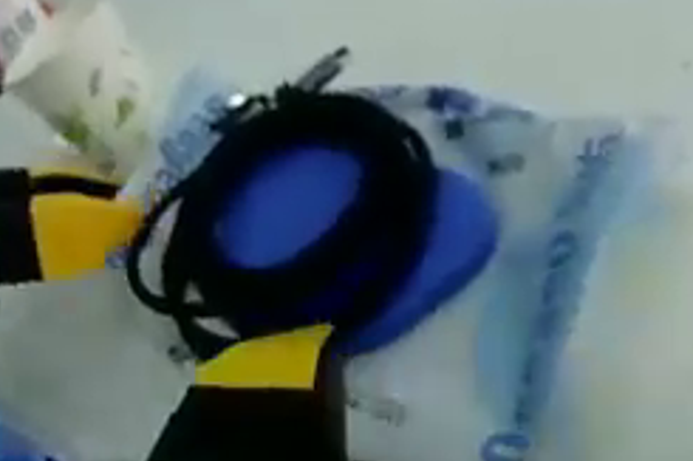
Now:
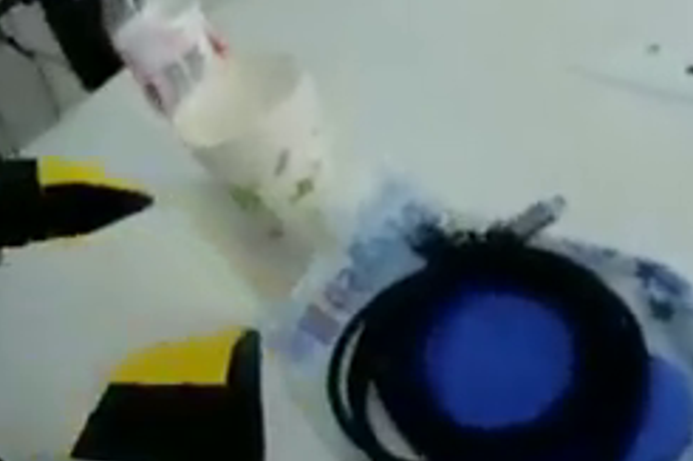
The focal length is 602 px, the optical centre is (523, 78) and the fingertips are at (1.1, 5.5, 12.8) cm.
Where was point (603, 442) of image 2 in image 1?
[390, 264]
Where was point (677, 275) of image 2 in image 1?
[468, 93]
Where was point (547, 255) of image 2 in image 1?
[333, 99]
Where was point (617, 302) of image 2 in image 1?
[405, 128]
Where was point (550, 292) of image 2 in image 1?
[341, 137]
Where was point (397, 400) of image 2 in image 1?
[200, 272]
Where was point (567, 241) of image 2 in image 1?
[356, 87]
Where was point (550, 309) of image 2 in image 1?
[340, 152]
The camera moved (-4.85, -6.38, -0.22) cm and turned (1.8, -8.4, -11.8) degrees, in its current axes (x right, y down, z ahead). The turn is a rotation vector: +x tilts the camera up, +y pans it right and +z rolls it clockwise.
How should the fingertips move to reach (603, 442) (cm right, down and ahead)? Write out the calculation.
Match in image 1: (390, 264)
Lens distortion: too large to triangulate
Estimated depth ≈ 15.8 cm
Right of the camera ≈ 2.5 cm
Down from the camera ≈ 11.1 cm
From the fingertips = (right, down, depth) − fingertips = (2.5, 11.1, 15.8) − (1.1, 5.5, 12.8) = (1.4, 5.6, 3.0) cm
Between the fingers? no
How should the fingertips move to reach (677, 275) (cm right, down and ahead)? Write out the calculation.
Match in image 1: (468, 93)
Lens distortion: too large to triangulate
Estimated depth ≈ 21.3 cm
Right of the camera ≈ 5.8 cm
Down from the camera ≈ 7.5 cm
From the fingertips = (right, down, depth) − fingertips = (5.8, 7.5, 21.3) − (1.1, 5.5, 12.8) = (4.7, 2.0, 8.5) cm
Between the fingers? no
